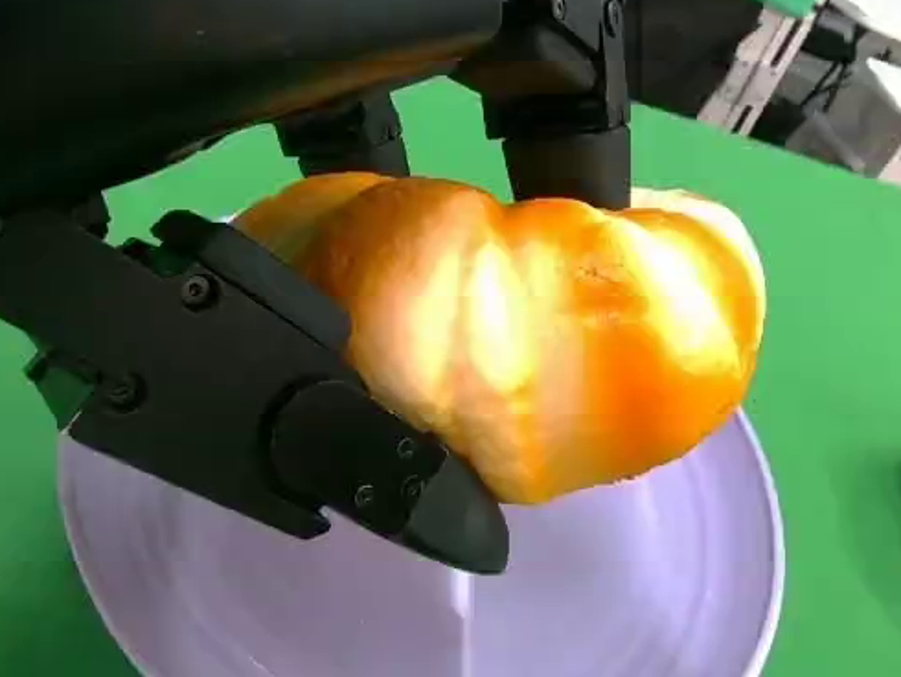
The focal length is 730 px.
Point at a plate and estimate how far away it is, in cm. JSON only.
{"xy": [650, 576], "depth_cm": 20.4}
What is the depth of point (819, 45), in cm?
256.0
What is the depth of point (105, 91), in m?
0.058
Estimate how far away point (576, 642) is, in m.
0.183
